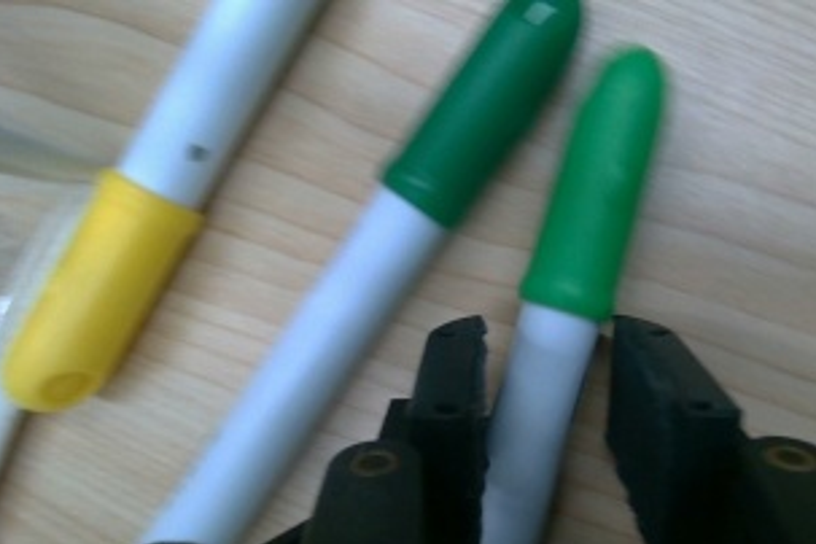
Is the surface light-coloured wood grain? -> Yes, it is
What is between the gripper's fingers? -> A white marker with a green cap
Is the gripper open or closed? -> The gripper is open.
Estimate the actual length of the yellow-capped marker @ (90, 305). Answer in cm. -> 4.6
